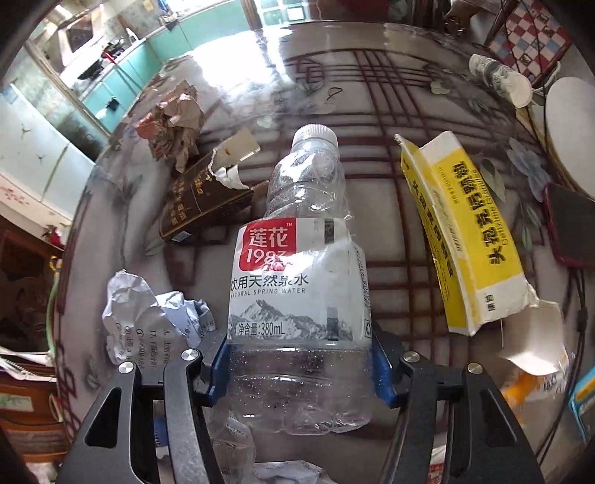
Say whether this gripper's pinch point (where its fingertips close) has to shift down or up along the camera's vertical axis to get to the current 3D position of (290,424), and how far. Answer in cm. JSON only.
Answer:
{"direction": "down", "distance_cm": 3.5}

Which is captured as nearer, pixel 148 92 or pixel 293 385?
pixel 293 385

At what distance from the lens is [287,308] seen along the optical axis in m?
0.082

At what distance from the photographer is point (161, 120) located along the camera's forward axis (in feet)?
0.487

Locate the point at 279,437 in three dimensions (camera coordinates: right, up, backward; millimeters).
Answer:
(-11, -112, -104)

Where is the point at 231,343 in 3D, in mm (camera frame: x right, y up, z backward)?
(-27, -38, -87)

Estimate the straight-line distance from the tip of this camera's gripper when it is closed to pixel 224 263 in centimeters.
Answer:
6.0

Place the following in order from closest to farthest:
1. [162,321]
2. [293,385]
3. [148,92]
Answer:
[293,385] < [162,321] < [148,92]

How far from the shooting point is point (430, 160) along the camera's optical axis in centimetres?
11.0

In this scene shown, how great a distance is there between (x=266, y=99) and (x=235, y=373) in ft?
0.776

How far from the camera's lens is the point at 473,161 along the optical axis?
138 millimetres

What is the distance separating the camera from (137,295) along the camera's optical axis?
0.302 feet

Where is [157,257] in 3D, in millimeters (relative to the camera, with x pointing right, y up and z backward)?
(-112, -4, -158)

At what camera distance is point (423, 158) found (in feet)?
0.365

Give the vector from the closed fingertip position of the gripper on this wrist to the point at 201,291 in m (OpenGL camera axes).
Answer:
(-0.065, 0.010, -0.013)

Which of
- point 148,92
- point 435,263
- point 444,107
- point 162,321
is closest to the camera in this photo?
point 162,321

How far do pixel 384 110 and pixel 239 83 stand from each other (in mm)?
178

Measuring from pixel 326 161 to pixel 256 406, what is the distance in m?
0.127

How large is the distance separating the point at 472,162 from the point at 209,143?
0.235 meters

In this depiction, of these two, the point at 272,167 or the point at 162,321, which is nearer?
the point at 162,321

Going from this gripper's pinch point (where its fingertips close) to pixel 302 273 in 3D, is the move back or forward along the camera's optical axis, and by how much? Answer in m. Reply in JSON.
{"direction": "back", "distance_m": 0.042}

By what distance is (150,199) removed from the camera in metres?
0.181

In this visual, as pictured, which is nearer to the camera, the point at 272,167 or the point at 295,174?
the point at 295,174

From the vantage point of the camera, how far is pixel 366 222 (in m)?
0.138

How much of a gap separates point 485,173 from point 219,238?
21.5 cm

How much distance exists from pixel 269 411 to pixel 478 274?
112 mm

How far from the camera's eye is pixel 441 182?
0.105 metres
